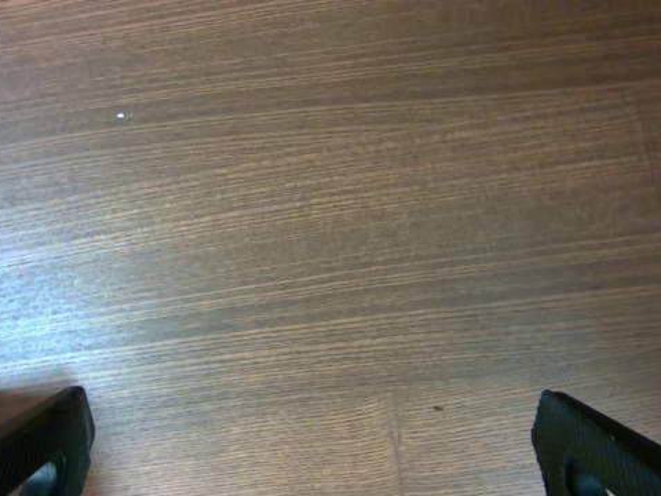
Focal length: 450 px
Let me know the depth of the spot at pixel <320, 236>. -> 26 cm
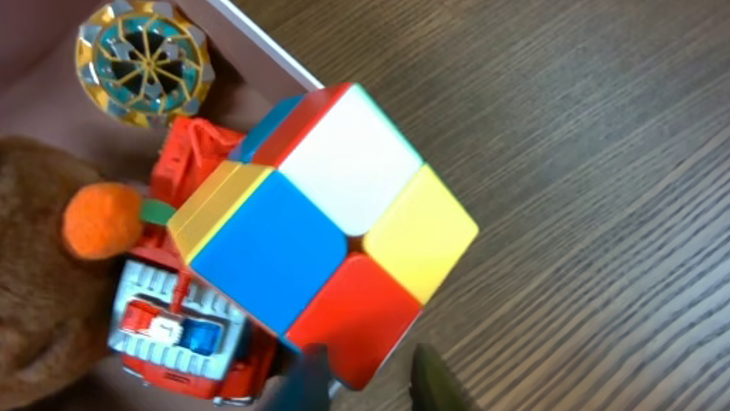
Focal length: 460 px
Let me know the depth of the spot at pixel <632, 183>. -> 22 cm
